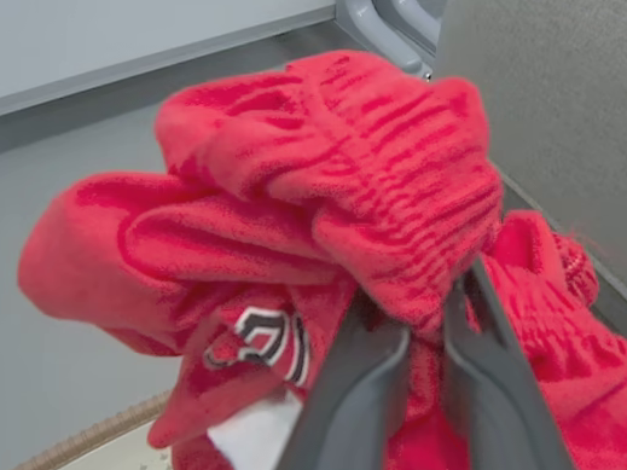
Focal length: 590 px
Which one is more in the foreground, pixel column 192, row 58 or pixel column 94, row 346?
pixel column 94, row 346

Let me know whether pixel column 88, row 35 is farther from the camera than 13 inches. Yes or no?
yes

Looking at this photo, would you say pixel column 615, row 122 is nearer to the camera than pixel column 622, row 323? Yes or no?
yes

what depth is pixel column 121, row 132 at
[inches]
28.6 inches

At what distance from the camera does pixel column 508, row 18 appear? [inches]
17.6 inches

